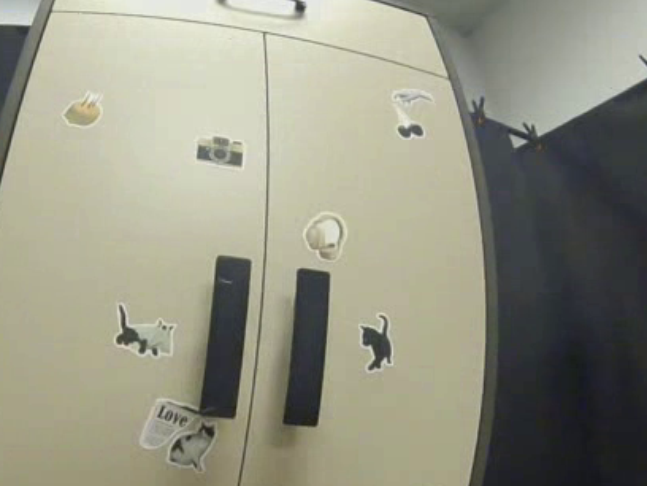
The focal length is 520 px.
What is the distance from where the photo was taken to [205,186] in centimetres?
45.5

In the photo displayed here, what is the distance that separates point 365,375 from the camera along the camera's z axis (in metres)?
0.452

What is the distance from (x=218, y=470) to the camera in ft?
1.213

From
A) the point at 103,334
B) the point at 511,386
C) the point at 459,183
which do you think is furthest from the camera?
the point at 511,386

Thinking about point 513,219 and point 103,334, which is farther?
point 513,219

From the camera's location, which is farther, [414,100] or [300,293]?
[414,100]

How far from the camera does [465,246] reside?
52.7 cm

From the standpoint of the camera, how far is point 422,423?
0.448 meters

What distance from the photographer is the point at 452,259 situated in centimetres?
51.6

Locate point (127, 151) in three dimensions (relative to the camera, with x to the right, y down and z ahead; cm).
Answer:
(-17.5, -10.0, 44.2)

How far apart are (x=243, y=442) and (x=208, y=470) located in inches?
1.55

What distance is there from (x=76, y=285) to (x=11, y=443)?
16.2 cm

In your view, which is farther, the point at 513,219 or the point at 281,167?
the point at 513,219

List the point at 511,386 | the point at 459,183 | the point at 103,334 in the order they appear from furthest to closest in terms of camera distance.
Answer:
the point at 511,386 → the point at 459,183 → the point at 103,334

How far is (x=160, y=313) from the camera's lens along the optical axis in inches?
15.60

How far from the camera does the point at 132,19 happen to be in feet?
1.689

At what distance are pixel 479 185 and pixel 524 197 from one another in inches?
26.85

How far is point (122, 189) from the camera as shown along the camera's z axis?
0.425 meters

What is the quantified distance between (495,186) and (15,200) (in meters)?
1.014

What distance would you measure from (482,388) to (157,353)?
1.081ft

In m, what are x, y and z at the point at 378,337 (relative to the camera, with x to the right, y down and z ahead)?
(0.054, 0.095, 0.467)

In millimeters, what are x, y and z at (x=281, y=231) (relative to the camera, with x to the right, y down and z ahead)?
(-38, -12, 466)

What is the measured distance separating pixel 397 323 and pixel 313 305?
4.01 inches
